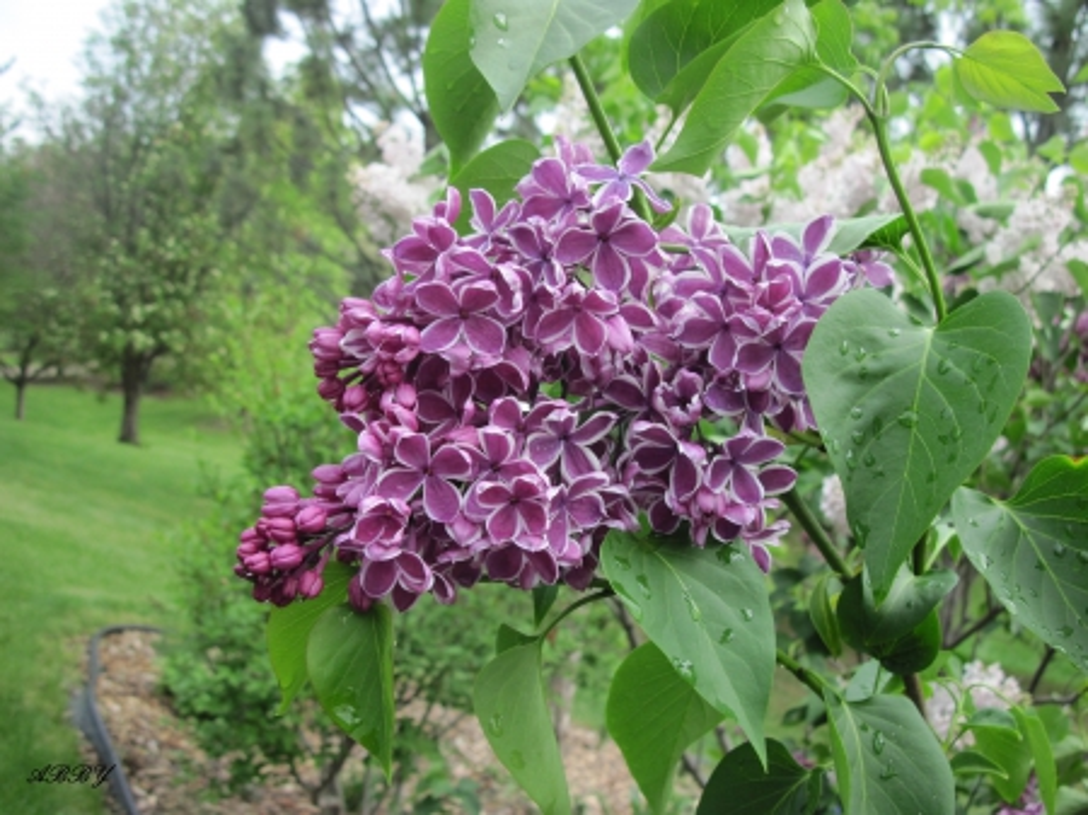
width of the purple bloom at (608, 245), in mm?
About 23 millimetres.
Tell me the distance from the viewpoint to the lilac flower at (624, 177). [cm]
About 32.1 centimetres.
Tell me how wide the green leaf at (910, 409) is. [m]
About 0.045 metres.
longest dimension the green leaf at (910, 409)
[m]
About 0.070 metres.
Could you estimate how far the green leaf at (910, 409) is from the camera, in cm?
About 29.9 centimetres.
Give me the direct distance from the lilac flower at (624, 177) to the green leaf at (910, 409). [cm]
About 8.7 centimetres.
